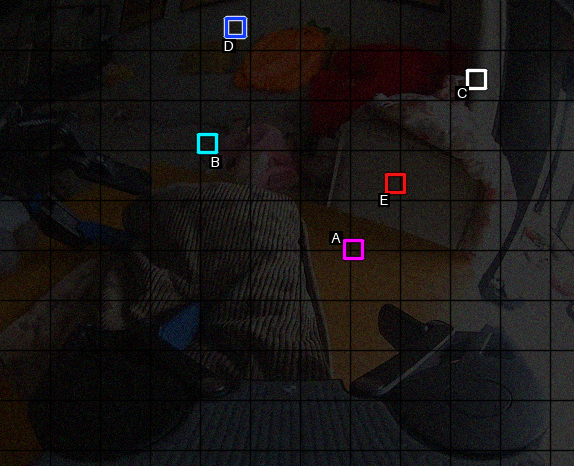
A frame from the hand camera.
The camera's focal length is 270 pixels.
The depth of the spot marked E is 375 millimeters.
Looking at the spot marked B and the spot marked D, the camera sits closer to the spot marked B.
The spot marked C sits 479 millimeters from the camera.
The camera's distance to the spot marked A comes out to 305 millimeters.
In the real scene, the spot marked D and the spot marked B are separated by 912 millimeters, point to point.
